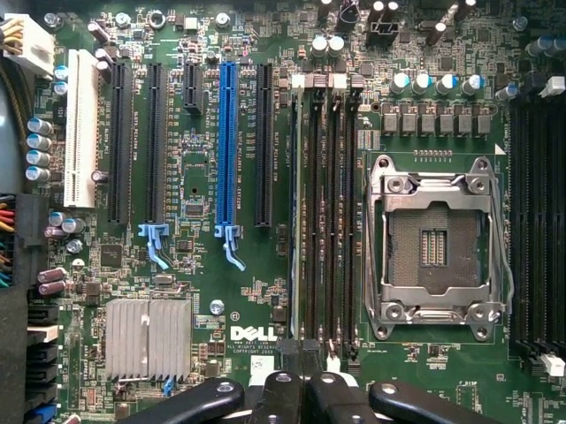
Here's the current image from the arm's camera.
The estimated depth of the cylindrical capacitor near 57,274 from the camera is 196 millimeters.
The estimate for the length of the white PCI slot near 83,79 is 86 millimeters.
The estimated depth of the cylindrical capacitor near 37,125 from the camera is 194 millimeters.
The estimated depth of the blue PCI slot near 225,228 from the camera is 186 millimeters.
